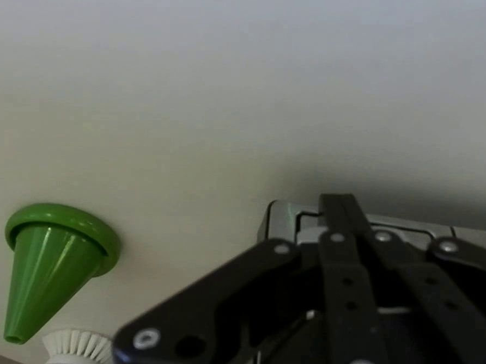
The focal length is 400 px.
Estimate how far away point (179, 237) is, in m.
0.263
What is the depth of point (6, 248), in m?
0.291
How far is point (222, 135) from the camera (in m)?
0.196
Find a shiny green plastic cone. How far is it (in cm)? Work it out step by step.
Position in the image: (55, 261)
Opposite edges: (6, 223), (71, 298)
Span in pixels = √((71 - 6)² + (298 - 223)²) = 99 px
Actual span ≈ 6.3 cm
Distance from the camera = focal length · actual span / span in pixels = 400 · 6.3 / 99 = 25.5 cm
